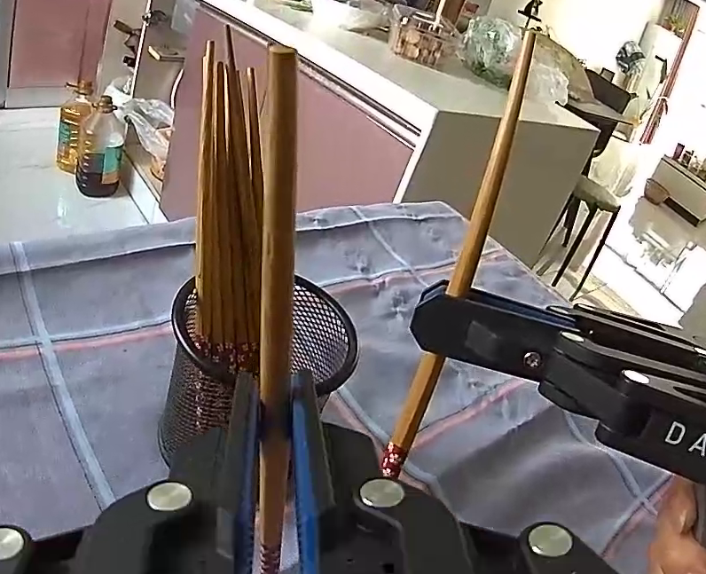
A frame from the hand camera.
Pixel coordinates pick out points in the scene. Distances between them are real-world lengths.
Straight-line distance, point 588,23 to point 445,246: 569.3 centimetres.
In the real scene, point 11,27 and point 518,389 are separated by 228.7 centimetres, point to point.
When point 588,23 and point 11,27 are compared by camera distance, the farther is point 588,23.
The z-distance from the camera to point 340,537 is 7.6 centimetres.
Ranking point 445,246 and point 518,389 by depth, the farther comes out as point 445,246.
